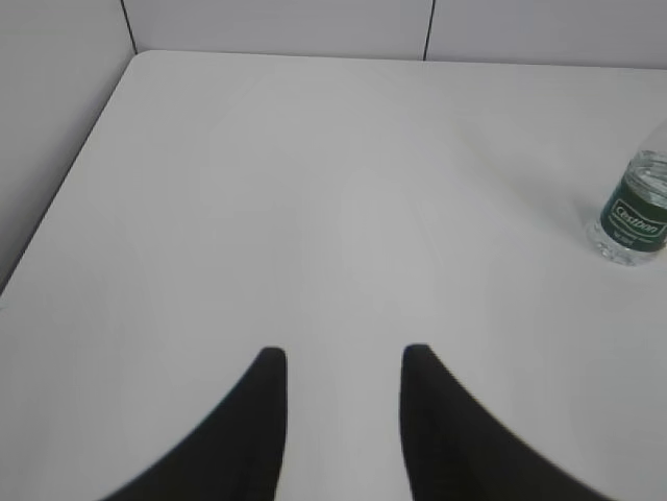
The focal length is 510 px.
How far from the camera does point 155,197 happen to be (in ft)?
1.637

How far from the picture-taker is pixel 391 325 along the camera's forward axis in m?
0.409

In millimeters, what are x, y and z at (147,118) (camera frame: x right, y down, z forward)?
(-211, -130, 584)

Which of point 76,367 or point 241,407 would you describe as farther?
point 76,367

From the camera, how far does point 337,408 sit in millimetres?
361

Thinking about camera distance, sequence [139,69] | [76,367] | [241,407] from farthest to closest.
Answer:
1. [139,69]
2. [76,367]
3. [241,407]

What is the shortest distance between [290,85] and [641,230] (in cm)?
41.7

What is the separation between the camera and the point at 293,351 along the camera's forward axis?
0.391 metres

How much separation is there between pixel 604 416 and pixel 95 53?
2.048ft

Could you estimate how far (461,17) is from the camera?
646 millimetres

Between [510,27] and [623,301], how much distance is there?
1.263ft

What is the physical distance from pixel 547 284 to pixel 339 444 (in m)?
0.225

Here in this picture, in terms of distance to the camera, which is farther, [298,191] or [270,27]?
[270,27]

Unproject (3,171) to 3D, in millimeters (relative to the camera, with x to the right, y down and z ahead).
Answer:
(-296, -55, 464)

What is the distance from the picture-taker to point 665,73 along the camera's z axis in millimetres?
680

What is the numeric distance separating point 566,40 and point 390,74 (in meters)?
0.227

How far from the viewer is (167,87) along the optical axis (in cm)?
62.9

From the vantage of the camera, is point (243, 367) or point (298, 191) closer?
point (243, 367)

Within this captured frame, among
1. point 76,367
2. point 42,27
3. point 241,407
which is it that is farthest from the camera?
point 42,27

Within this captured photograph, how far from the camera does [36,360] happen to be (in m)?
0.380

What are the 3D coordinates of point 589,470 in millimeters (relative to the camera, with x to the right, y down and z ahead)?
(167, 154, 338)

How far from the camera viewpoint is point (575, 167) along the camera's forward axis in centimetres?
54.8

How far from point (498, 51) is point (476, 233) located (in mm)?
318
